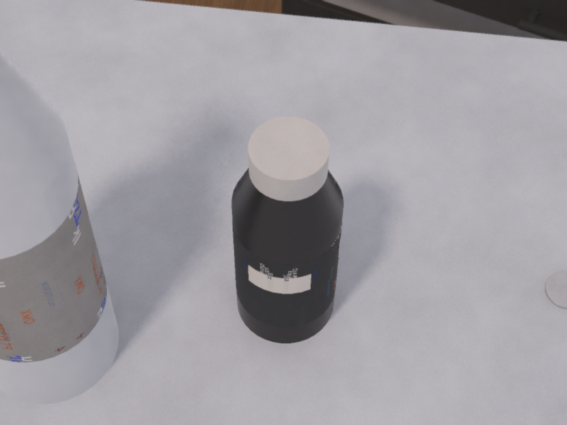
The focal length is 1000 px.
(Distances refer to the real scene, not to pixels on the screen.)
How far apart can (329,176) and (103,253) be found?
0.14 m

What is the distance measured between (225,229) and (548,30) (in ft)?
2.41

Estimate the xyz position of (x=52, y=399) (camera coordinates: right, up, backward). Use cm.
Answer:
(-9.9, -8.0, -42.7)

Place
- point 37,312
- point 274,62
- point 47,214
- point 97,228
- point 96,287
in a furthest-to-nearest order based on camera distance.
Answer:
point 274,62
point 97,228
point 96,287
point 37,312
point 47,214

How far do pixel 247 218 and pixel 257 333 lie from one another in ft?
0.27

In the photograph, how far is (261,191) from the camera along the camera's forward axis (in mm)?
372

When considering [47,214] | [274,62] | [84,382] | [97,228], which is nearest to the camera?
[47,214]

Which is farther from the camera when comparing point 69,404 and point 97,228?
point 97,228

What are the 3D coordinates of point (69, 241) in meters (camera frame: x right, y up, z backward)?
(-0.076, -0.010, -0.355)

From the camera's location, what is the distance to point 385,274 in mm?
469

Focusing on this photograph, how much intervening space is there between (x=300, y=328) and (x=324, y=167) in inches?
3.86

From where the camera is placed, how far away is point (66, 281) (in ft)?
1.21

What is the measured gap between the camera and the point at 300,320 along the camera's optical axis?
432 millimetres

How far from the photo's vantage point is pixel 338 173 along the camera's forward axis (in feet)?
1.65

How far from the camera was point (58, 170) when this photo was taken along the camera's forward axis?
32.9 cm

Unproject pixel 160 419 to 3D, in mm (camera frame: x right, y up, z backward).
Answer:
(-52, -88, -426)

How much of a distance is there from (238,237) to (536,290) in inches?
6.02

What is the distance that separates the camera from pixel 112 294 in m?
0.46

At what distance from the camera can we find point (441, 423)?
0.43m

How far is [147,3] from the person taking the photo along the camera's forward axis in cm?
57.1

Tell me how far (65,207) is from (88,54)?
224mm

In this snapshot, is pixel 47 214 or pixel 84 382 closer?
pixel 47 214
